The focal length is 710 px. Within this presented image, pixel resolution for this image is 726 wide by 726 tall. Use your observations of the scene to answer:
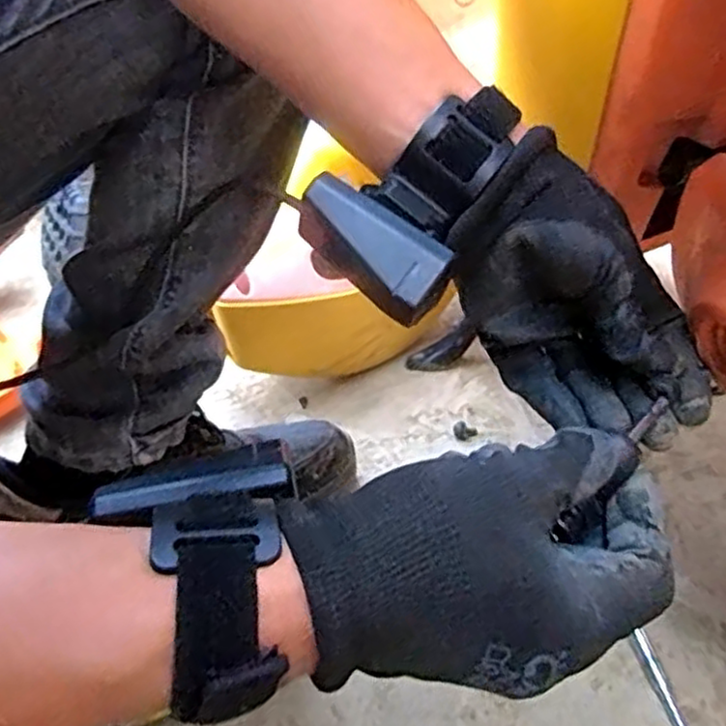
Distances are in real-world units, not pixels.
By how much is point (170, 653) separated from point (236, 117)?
26.4 centimetres

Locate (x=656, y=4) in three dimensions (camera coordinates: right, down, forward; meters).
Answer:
(0.123, -0.150, 0.280)

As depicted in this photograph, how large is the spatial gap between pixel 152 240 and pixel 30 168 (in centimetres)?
6.9

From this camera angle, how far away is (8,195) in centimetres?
33.8

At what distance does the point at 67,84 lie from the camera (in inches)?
12.58

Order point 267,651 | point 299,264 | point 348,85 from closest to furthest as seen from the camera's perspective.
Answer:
point 267,651 → point 348,85 → point 299,264

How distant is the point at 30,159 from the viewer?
333 mm

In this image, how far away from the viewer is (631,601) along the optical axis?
235 millimetres

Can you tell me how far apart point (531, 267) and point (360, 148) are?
0.291 ft

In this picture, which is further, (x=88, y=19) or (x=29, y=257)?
(x=29, y=257)

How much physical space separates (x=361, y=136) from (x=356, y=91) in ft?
0.071

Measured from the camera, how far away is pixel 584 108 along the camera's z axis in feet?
1.145

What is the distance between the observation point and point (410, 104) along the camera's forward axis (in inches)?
10.86

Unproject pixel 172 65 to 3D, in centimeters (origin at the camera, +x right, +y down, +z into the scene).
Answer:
(-8.9, -14.0, 32.8)

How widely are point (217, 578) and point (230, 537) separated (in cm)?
1.3

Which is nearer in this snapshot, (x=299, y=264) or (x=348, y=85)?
(x=348, y=85)

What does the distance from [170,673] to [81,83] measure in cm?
25.8

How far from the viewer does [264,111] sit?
1.195 feet

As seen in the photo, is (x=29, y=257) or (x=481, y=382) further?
(x=29, y=257)

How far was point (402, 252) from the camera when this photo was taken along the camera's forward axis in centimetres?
28.2

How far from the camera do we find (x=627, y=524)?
26.4 centimetres

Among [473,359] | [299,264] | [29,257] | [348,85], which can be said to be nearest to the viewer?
[348,85]

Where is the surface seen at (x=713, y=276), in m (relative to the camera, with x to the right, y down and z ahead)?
(0.149, -0.037, 0.292)
